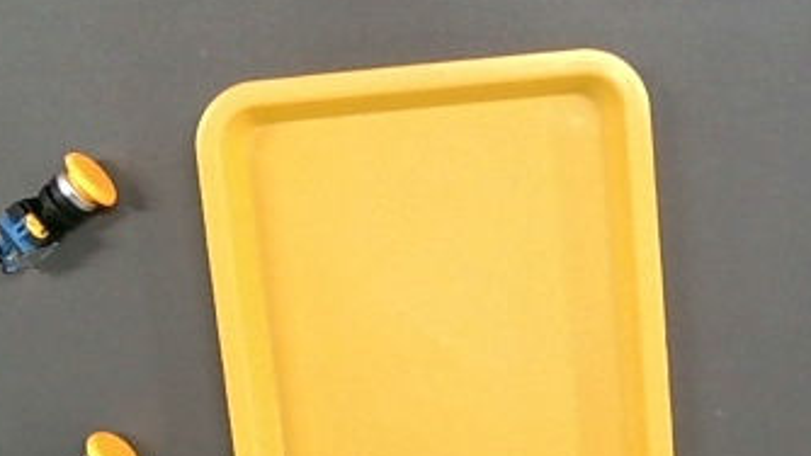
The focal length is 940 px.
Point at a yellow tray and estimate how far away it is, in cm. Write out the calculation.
Location: (440, 335)
Opposite edges: (223, 360), (662, 317)
Apparent size = √((662 - 223)² + (360 - 317)²) = 441 px
Actual size ≈ 26.7 cm
Distance = focal length · actual size / apparent size = 940 · 26.7 / 441 = 56.9 cm
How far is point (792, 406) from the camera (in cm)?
59.4
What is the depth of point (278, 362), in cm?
59.4
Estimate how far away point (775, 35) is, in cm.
57.1
